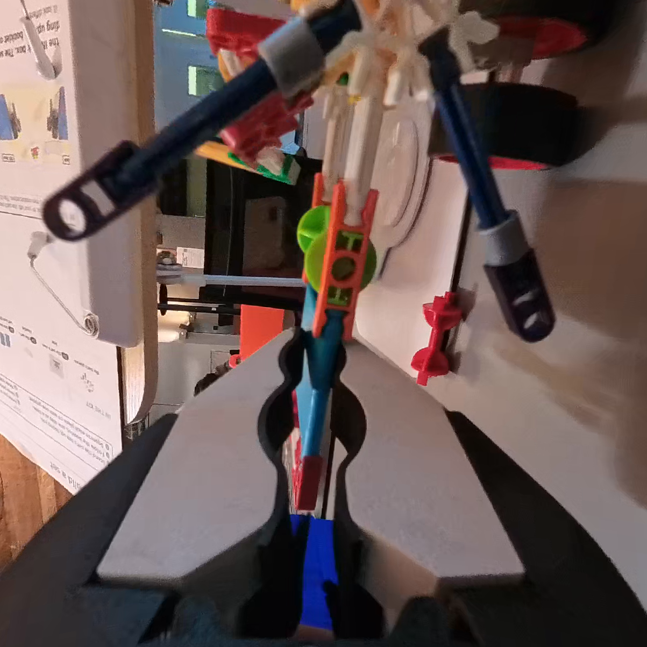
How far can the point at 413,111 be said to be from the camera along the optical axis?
0.270 m

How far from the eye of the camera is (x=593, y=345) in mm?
131

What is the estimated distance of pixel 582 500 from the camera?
4.96 inches

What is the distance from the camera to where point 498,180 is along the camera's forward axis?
0.191 meters

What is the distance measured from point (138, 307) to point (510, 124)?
187 mm

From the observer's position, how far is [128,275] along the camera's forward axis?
0.224 metres

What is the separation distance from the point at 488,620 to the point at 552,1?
0.477 feet

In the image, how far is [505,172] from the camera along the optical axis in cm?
18.6

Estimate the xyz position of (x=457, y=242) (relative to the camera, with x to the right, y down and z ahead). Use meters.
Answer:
(0.063, -0.036, 0.213)

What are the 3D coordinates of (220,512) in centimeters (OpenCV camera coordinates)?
(-1.7, 3.2, 6.9)

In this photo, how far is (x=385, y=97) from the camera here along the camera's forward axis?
0.088 metres

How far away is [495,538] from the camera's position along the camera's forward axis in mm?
65

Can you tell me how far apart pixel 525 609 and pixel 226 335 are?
4.970 meters

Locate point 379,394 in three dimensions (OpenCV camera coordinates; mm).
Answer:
(13, 17, 99)

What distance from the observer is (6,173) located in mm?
289
